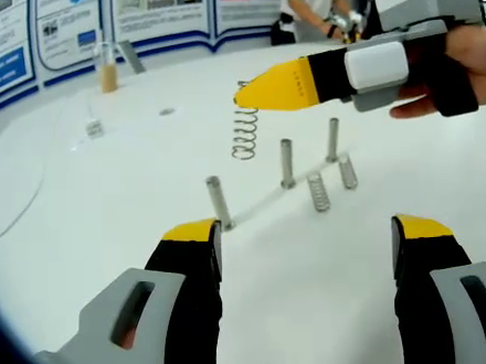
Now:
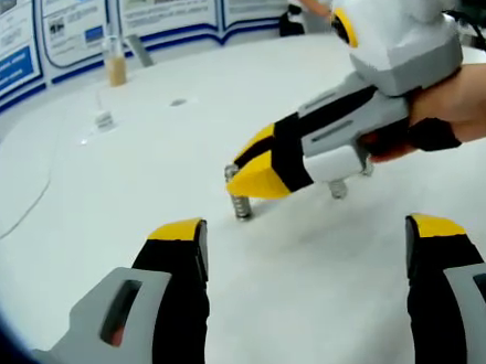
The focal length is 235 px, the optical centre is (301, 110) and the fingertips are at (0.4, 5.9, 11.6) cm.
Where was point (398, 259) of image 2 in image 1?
[383, 266]
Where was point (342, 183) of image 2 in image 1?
[325, 197]
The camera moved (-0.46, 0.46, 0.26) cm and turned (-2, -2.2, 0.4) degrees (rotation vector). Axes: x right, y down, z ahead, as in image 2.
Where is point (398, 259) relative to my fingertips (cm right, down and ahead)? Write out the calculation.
Same point in image 1: (383, 266)
Lens distortion: too large to triangulate
Depth by eye ≈ 14.7 cm
Right of the camera ≈ 7.6 cm
Down from the camera ≈ 11.8 cm
Offset = (right, down, depth) − fingertips = (7.6, 11.8, 14.7) − (0.4, 5.9, 11.6) = (7.2, 5.9, 3.1) cm
If I closed now, would that point be between the fingertips? no
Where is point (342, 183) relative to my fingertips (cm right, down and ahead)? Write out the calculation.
Same point in image 1: (325, 197)
Lens distortion: small
Corrected for the turn = (325, 197) rotated by (2, 2.2, -0.4) degrees = (334, 188)
Disparity in x = 334 − 342 = -8 px, too small to triangulate
Depth by eye ≈ 22.6 cm
Right of the camera ≈ 4.1 cm
Down from the camera ≈ 7.4 cm
Offset = (right, down, depth) − fingertips = (4.1, 7.4, 22.6) − (0.4, 5.9, 11.6) = (3.7, 1.5, 11.0) cm
If I closed now, would that point be between the fingertips? no
